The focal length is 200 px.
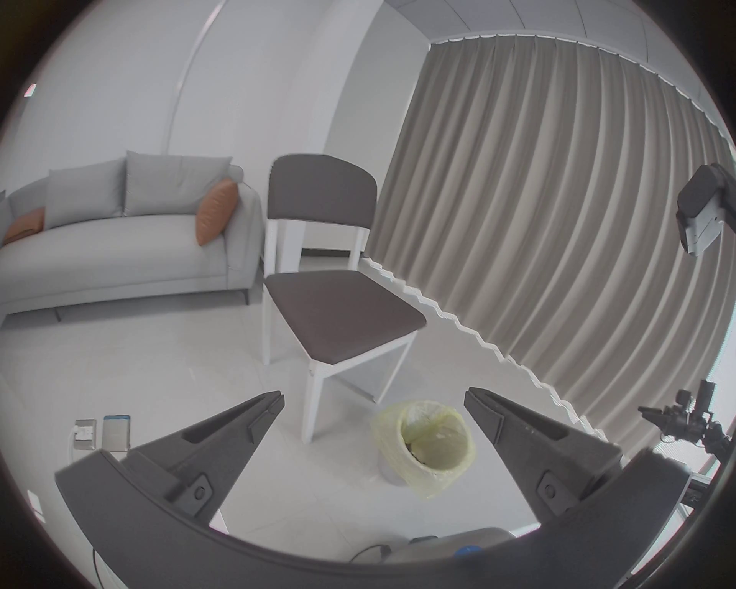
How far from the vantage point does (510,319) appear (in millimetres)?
1329

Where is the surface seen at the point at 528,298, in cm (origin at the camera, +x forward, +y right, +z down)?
(122.5, 118.0, 1.4)

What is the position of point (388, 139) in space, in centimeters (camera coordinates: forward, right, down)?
(179.7, 22.0, -168.6)

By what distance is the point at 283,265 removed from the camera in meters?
1.135

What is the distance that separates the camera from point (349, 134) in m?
1.559

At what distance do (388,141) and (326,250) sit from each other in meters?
1.379

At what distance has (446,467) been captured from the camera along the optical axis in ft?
1.368

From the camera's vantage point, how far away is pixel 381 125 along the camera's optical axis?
166.7 cm

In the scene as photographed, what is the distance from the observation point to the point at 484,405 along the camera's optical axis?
0.074 meters

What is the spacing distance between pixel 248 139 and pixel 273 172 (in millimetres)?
1147

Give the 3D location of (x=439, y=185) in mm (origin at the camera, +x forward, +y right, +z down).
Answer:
(1679, 669, -1048)

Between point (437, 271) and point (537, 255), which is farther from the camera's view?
point (437, 271)

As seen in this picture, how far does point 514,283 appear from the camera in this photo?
1285 millimetres

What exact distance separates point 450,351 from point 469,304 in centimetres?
54.2

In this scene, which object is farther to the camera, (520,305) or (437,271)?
(437,271)

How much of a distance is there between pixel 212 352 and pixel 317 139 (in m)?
1.146

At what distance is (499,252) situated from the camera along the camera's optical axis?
4.277 ft

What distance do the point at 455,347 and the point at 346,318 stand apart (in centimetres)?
107.2

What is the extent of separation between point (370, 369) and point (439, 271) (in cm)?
119.4

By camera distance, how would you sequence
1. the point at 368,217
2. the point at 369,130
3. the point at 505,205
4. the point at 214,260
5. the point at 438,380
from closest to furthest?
the point at 368,217, the point at 214,260, the point at 438,380, the point at 505,205, the point at 369,130

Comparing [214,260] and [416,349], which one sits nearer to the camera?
[214,260]

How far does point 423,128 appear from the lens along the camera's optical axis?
1.663 meters

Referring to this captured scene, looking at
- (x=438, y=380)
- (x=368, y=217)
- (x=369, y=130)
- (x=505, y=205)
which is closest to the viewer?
(x=368, y=217)
